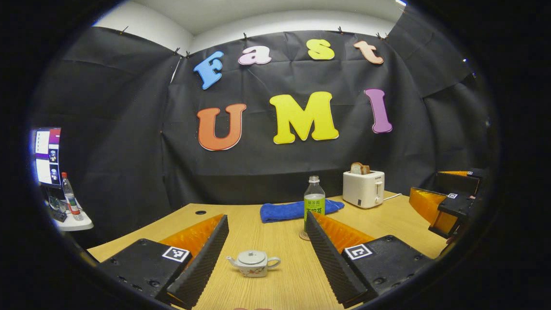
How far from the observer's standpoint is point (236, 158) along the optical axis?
0.79 metres

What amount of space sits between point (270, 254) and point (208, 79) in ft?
3.71

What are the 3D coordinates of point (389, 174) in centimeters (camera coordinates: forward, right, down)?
(69.3, 64.7, 12.6)

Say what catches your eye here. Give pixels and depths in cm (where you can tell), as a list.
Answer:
- small white teapot (253, 263): 20.6 cm
- red-capped bottle (70, 197)
- blue towel (294, 210): 57.7 cm
- white toaster (363, 188): 50.3 cm
- table (289, 284)
- clear water bottle (314, 202)

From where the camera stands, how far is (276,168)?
0.76m

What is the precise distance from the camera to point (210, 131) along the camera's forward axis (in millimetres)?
823

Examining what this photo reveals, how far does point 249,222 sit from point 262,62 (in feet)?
3.33

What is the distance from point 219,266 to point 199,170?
654 mm

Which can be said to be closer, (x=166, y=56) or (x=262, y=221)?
(x=262, y=221)

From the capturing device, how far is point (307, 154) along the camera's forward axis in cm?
75.6

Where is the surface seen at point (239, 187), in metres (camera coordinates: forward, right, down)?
(0.775, -0.186, 0.196)

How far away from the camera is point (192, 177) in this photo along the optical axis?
0.80 metres

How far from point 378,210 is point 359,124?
1.611 ft

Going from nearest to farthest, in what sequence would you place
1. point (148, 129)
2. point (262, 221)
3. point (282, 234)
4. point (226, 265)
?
point (226, 265), point (282, 234), point (262, 221), point (148, 129)

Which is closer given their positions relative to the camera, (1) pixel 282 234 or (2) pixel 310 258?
(2) pixel 310 258

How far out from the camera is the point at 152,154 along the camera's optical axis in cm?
71.6

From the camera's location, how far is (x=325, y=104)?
0.75 m

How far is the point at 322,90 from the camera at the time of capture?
761 mm
